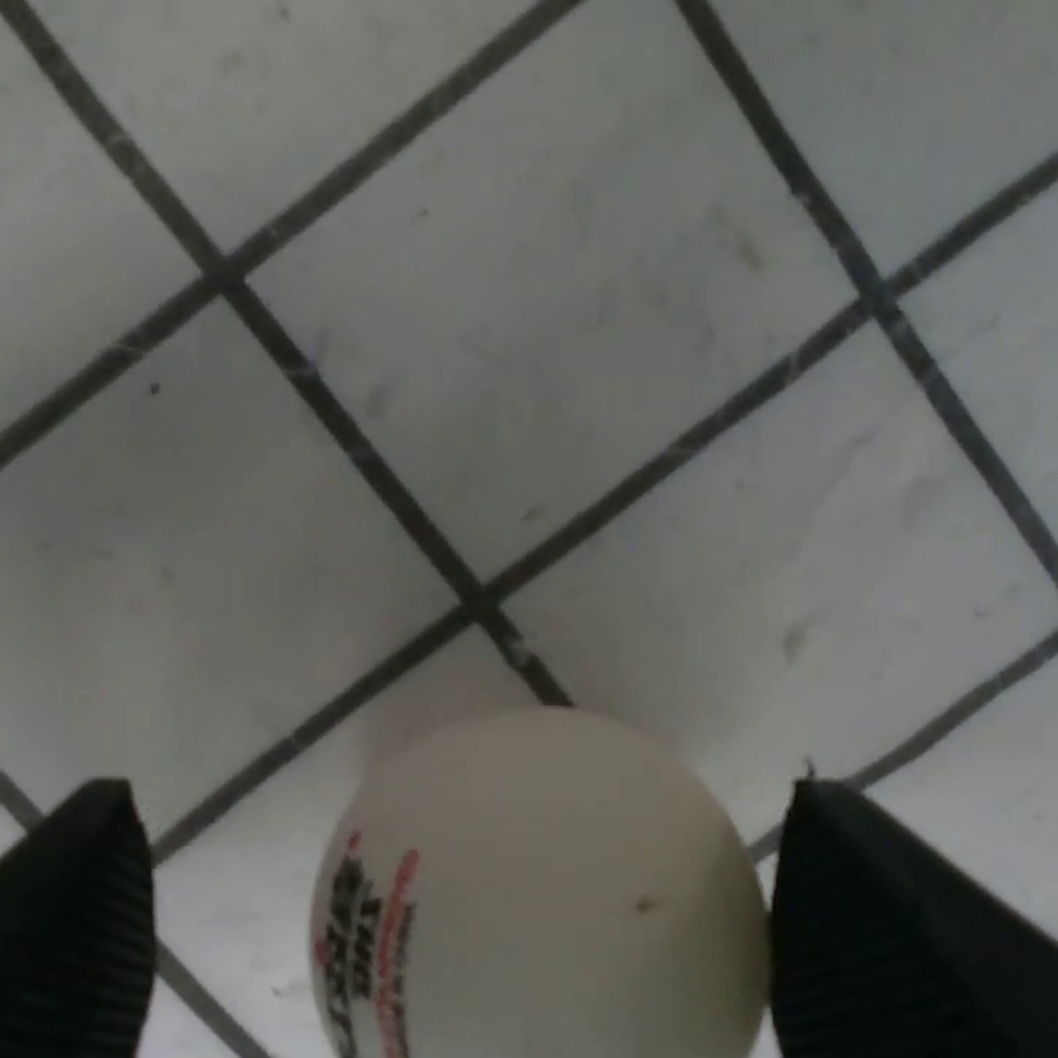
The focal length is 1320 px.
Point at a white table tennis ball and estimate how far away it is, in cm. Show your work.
Position in the image: (540, 916)
Edges: (318, 883), (757, 883)
Size in the image = 757 - 318 = 439 px
Actual size ≈ 3.6 cm
Distance = focal length · actual size / size in the image = 1320 · 3.6 / 439 = 10.8 cm
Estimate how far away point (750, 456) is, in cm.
12.9
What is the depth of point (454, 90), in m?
0.119
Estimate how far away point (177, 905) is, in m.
0.134
